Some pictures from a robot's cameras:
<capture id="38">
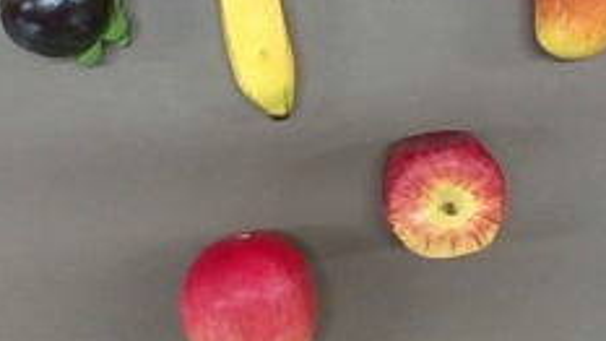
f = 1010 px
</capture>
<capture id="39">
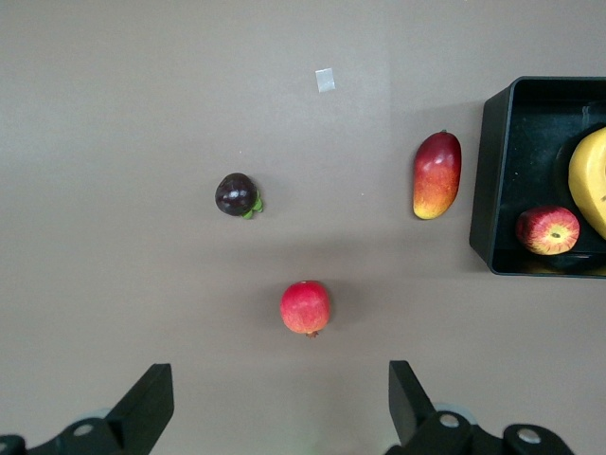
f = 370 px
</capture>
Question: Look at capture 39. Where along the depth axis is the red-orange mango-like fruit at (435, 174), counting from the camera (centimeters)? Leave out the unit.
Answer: 48.8

